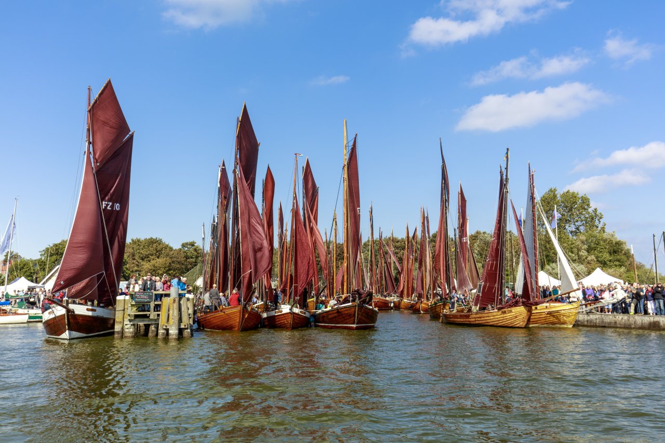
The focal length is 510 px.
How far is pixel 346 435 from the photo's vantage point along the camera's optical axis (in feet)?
34.0

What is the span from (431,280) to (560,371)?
94.4ft

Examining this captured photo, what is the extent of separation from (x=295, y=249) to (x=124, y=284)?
107 ft

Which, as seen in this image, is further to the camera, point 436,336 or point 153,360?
point 436,336

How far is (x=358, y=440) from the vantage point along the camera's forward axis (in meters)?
10.1

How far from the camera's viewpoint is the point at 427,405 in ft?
41.4

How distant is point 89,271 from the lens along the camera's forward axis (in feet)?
77.3

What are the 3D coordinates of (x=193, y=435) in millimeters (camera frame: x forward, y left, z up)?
(10312, 2810, -4338)

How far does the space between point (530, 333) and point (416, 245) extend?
3665cm

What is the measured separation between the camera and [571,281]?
98.8 feet

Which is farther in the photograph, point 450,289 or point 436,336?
point 450,289

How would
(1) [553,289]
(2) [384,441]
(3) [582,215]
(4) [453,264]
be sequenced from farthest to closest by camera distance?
(3) [582,215]
(4) [453,264]
(1) [553,289]
(2) [384,441]

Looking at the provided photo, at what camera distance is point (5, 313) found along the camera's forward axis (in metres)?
37.8

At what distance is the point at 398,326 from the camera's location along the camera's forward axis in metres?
34.3

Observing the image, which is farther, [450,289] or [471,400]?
[450,289]

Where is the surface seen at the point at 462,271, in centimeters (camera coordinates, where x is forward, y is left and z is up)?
(3988, -1017, -394)

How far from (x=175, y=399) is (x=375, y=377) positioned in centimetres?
617

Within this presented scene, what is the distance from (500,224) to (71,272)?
23920 mm

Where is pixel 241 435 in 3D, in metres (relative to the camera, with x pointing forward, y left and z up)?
(10.34, 1.85, -4.35)

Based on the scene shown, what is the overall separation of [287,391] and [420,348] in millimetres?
10179

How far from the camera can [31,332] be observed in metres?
30.1

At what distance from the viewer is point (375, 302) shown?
57625 millimetres

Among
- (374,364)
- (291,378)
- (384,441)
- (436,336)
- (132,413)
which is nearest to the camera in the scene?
(384,441)
